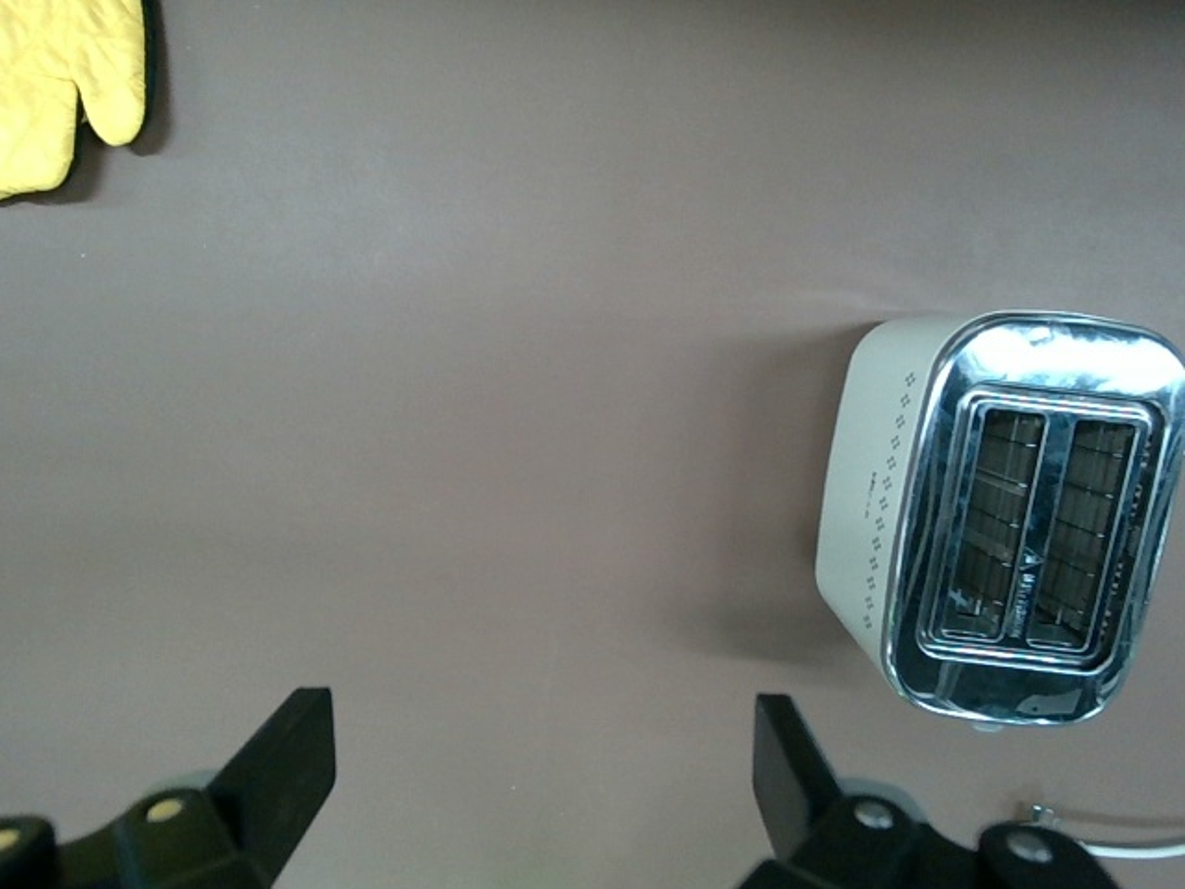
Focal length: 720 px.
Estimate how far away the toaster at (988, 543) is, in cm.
43.4
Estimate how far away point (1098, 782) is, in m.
0.63
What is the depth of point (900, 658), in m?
0.44
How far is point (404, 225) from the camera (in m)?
0.58
